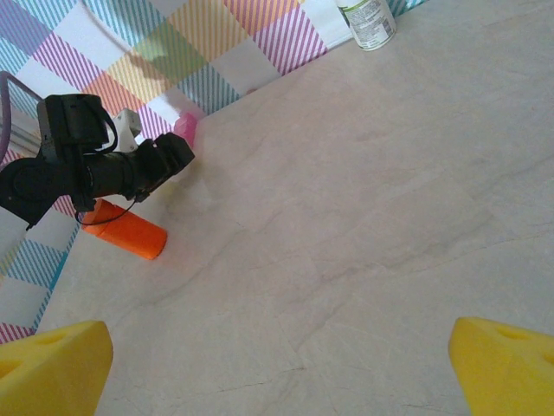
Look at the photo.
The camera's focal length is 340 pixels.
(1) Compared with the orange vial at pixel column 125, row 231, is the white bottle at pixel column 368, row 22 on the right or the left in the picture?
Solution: right
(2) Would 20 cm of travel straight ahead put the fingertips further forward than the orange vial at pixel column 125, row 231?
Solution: no
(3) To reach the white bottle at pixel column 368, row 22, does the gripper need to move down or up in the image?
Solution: up
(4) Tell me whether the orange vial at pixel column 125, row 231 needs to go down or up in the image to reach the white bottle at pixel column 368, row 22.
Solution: up
